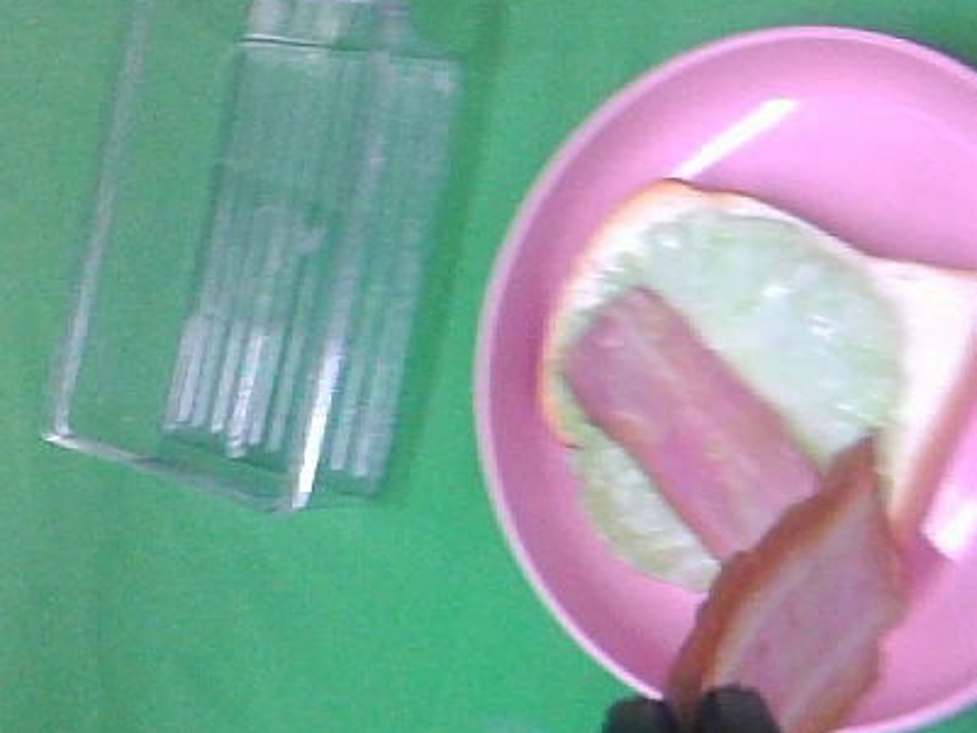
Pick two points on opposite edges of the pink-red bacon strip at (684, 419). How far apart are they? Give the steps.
Actual size ≈ 3.9 cm
Edge pixels: (638, 461), (734, 375)
Size in the image = √((734 - 638)² + (461 - 375)²) = 129 px
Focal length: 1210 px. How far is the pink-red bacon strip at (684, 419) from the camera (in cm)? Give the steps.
Depth = focal length · actual size / size in the image = 1210 · 3.9 / 129 = 36.6 cm
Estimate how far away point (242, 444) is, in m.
0.488
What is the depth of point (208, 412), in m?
0.498
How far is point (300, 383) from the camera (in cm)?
47.7
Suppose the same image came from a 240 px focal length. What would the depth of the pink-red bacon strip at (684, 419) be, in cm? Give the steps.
Depth = focal length · actual size / size in the image = 240 · 3.9 / 129 = 7.3 cm
